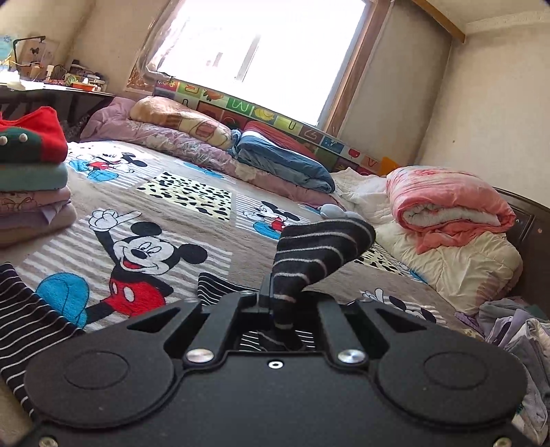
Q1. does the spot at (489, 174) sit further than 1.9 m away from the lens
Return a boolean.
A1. False

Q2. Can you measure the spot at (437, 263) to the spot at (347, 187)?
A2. Estimated: 0.748 m.

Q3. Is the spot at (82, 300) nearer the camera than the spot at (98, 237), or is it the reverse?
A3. That would be the spot at (82, 300).

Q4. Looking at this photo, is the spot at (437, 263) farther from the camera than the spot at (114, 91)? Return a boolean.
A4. False

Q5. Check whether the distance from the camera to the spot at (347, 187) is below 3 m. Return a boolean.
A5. True

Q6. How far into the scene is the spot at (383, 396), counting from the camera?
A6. About 0.045 m from the camera.

